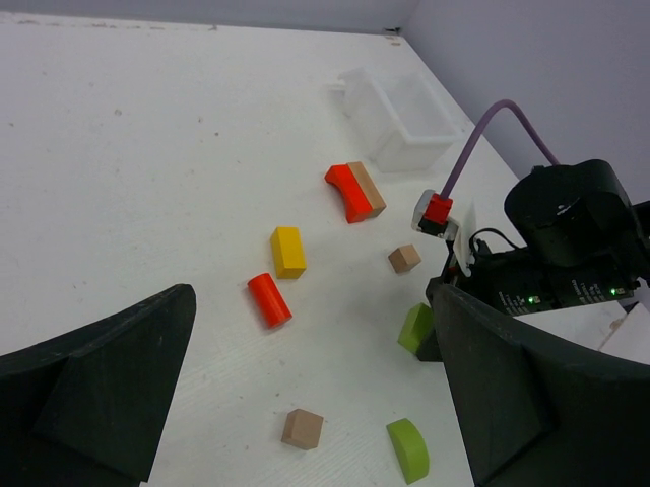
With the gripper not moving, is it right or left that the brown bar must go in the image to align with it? left
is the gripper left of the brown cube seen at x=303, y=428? No.
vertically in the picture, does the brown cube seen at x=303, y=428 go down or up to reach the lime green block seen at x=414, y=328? up
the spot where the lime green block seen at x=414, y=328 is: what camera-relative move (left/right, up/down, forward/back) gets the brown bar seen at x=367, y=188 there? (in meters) 0.045 right, then 0.168 down, then 0.088 back
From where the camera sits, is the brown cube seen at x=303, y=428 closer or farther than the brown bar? closer
